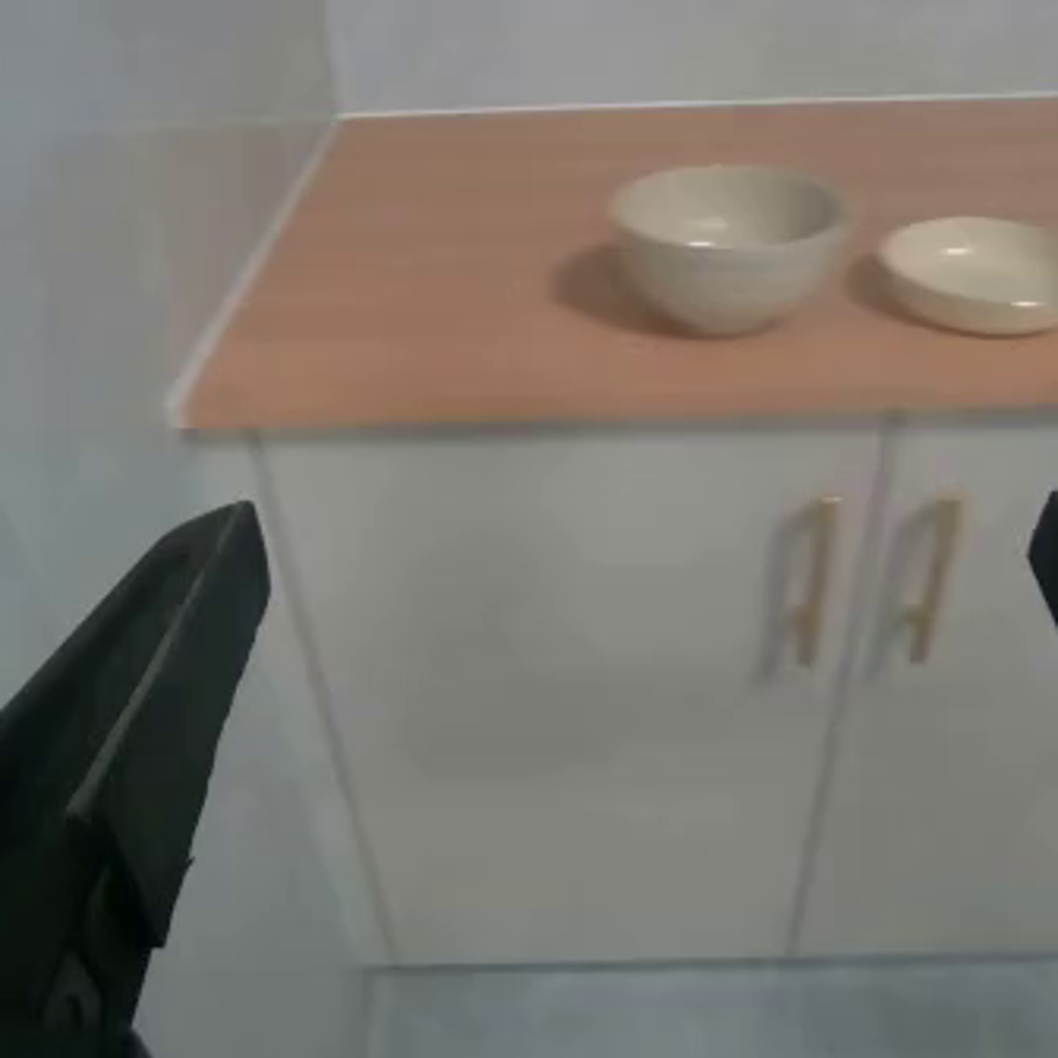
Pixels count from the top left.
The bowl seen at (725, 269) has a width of 12.3 cm.
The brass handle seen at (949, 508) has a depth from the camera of 64.5 cm.
